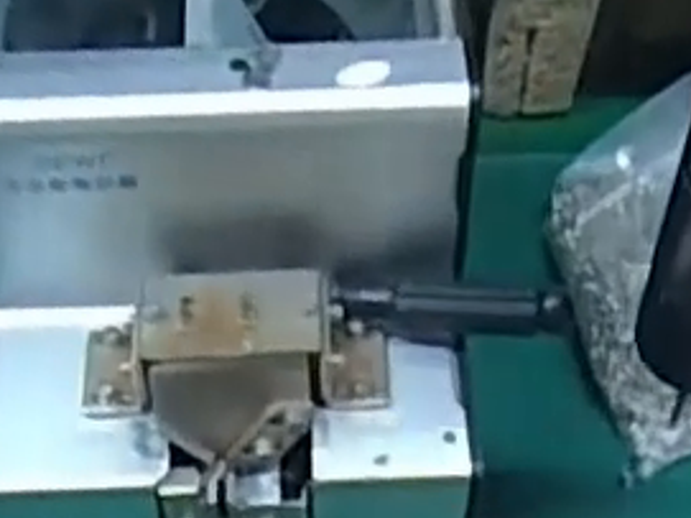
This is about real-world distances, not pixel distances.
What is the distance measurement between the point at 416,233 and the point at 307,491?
77 millimetres

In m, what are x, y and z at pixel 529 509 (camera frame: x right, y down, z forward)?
(0.055, 0.074, 0.419)

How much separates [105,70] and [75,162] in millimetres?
23

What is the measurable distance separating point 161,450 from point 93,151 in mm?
73

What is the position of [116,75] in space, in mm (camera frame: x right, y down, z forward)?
(-53, -42, 332)

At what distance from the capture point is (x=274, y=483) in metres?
0.34

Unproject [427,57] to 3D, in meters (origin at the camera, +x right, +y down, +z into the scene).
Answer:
(0.019, -0.046, 0.332)

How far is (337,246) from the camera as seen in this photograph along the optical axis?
368mm

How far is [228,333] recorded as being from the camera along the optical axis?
0.33 metres

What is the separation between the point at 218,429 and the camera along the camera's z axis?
1.109 ft

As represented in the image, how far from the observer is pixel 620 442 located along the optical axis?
0.44m

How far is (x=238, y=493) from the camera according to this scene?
34.3 centimetres

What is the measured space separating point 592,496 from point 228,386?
0.462 ft

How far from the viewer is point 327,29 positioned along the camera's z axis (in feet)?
1.36

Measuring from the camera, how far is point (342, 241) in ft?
1.21

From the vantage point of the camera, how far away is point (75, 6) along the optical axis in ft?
1.32
